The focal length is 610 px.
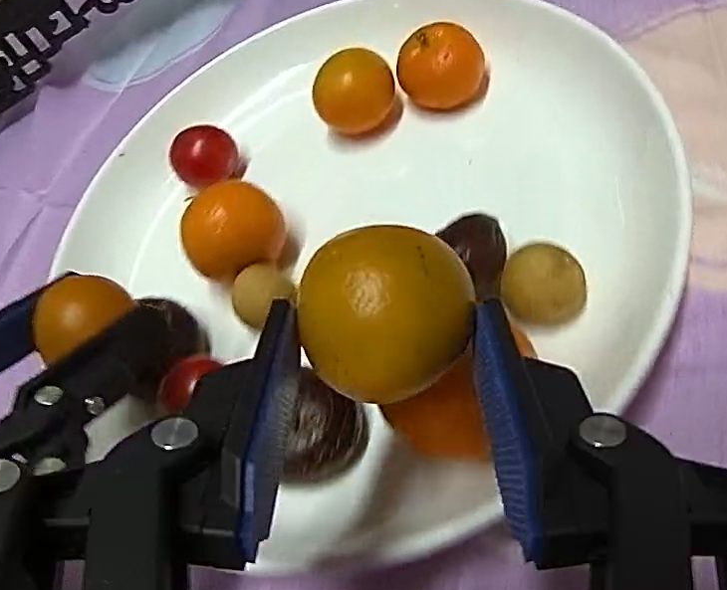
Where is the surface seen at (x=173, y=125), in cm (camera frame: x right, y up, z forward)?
(-9.8, 8.3, 29.5)

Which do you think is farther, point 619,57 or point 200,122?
point 200,122

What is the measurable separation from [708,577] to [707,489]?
0.309ft

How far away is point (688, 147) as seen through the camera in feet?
0.676

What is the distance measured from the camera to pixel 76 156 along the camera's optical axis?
0.374m

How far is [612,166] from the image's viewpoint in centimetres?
20.0

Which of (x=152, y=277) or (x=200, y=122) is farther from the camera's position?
(x=200, y=122)

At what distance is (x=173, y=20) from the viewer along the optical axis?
0.428 meters

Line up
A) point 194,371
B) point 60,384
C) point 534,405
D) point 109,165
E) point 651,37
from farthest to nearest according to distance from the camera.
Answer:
1. point 109,165
2. point 651,37
3. point 194,371
4. point 60,384
5. point 534,405

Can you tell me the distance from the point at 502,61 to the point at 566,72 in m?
0.035

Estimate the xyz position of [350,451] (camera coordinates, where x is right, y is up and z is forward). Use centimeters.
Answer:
(-0.4, -4.8, 18.3)

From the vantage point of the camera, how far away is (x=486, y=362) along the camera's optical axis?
10.8 centimetres

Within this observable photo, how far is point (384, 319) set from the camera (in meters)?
0.111

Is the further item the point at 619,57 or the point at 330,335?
the point at 619,57

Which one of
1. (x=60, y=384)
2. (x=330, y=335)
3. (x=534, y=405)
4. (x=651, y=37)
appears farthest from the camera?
(x=651, y=37)

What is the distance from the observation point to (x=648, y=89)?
186mm

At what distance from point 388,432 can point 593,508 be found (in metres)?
0.124

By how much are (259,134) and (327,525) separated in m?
0.193

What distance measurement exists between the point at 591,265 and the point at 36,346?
186 mm

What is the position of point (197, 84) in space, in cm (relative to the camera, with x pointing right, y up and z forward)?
(-8.7, 10.6, 29.4)

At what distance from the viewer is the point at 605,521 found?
69 mm

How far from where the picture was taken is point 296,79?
0.294 metres

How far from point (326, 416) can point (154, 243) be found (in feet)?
0.475
